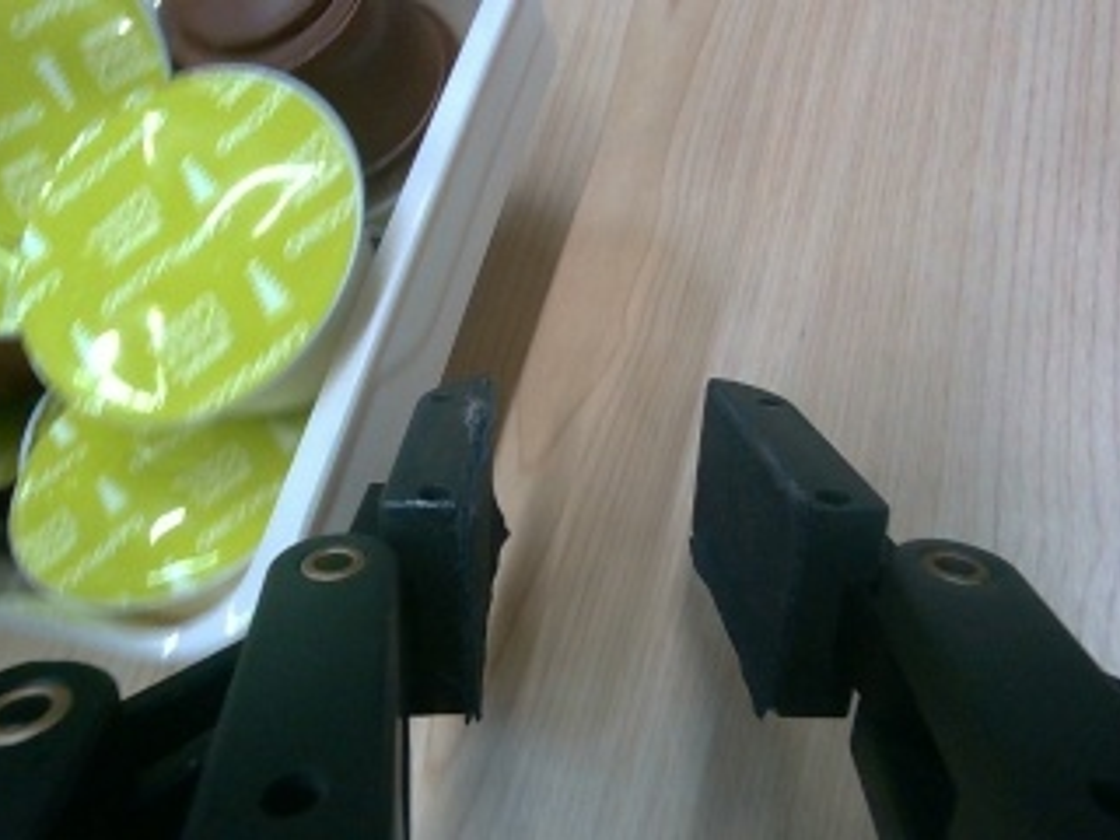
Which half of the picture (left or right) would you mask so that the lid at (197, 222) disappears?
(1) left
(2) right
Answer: 1
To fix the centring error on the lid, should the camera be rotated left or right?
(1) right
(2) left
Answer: 2
